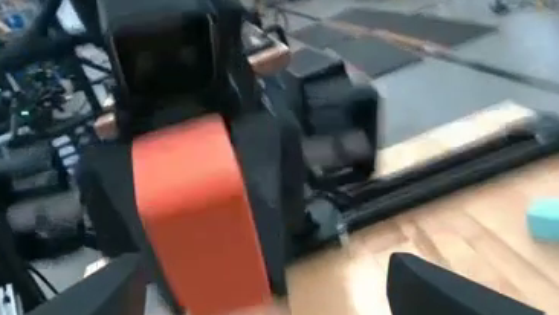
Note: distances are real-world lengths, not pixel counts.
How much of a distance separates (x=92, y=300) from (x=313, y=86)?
0.653 feet

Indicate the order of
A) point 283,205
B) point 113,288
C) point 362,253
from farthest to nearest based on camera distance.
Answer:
1. point 362,253
2. point 283,205
3. point 113,288

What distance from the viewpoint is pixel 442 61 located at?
3682 millimetres

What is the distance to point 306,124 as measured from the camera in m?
0.256

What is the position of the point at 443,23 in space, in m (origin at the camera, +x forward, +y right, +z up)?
(4.444, 1.394, 1.145)

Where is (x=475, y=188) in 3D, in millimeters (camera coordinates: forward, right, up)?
(644, 245, -40)

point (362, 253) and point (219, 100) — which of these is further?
point (362, 253)

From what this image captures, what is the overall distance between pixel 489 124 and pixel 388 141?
2047 millimetres

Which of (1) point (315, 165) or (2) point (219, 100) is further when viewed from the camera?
(1) point (315, 165)

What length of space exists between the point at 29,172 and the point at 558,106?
2.777m

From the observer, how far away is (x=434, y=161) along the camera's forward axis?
69.3 centimetres

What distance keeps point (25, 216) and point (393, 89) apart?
11.267ft

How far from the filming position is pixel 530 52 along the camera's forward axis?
3293 mm

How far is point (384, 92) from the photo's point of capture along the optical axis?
11.497ft

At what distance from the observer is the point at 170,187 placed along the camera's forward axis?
14.1cm

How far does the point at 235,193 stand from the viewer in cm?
14.2

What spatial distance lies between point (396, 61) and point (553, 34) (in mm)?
1021

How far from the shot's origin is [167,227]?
0.143 metres

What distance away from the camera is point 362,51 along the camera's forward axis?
4.510 meters

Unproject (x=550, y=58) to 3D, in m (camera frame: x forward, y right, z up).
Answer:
(3.121, 1.603, 0.582)

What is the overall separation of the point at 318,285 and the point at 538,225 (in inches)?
9.27

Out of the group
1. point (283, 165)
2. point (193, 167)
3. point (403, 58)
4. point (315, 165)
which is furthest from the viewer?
point (403, 58)

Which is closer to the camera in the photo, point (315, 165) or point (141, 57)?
point (141, 57)
